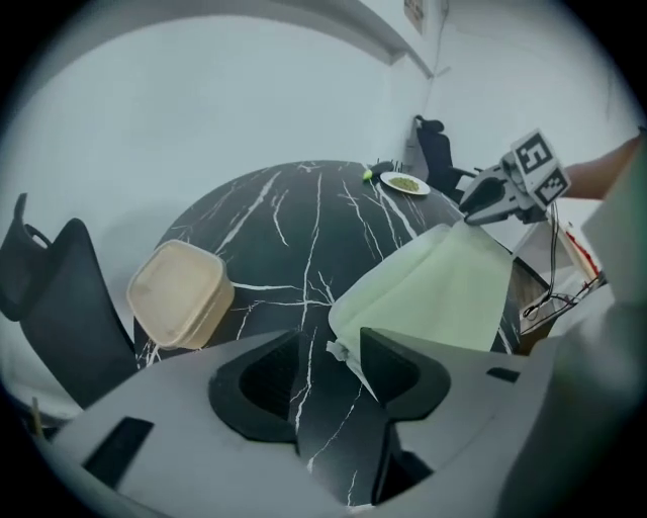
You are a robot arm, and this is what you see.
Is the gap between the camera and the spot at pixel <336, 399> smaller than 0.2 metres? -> Yes.
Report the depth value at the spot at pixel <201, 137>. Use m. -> Around 0.410 metres.
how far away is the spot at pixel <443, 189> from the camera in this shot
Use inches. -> Around 41.2 inches.
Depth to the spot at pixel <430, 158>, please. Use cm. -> Around 104.2 centimetres.
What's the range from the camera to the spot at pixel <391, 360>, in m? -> Around 0.062 metres.
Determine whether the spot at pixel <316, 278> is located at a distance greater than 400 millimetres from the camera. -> No.
